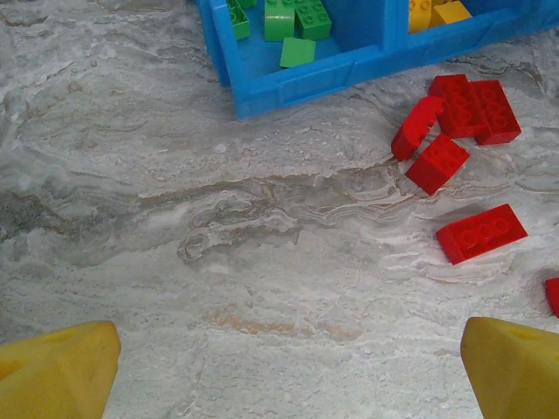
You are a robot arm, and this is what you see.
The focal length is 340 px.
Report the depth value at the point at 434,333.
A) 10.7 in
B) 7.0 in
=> A
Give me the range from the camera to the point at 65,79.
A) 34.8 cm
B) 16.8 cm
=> A
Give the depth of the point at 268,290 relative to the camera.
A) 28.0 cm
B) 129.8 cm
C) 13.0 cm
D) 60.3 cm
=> A
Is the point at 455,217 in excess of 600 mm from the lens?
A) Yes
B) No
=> B
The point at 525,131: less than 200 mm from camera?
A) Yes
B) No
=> B
